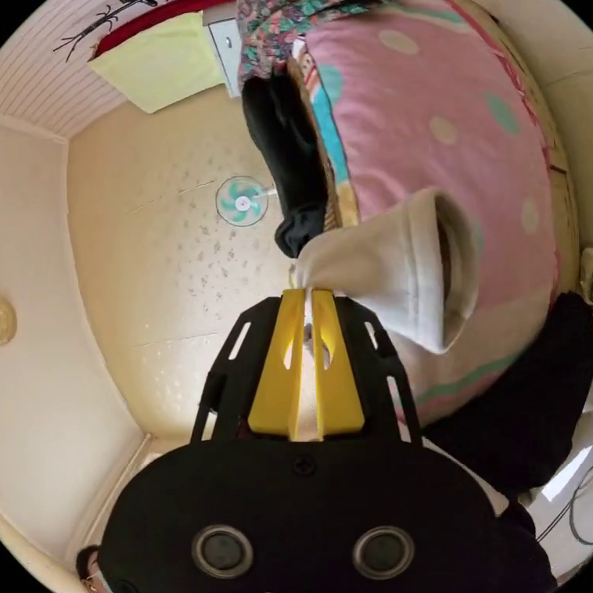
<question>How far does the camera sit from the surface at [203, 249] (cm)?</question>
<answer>Looks like 184.2 cm.</answer>
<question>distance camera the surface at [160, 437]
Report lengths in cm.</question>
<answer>Somewhere near 240.8 cm.</answer>
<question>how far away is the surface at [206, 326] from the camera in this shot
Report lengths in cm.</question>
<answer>That's 202.5 cm.</answer>
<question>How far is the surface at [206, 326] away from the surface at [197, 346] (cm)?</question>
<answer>That's roughly 25.0 cm.</answer>
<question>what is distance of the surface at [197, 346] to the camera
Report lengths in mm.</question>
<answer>I'd estimate 2073 mm.</answer>
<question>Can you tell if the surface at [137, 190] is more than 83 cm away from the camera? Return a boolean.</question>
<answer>True</answer>
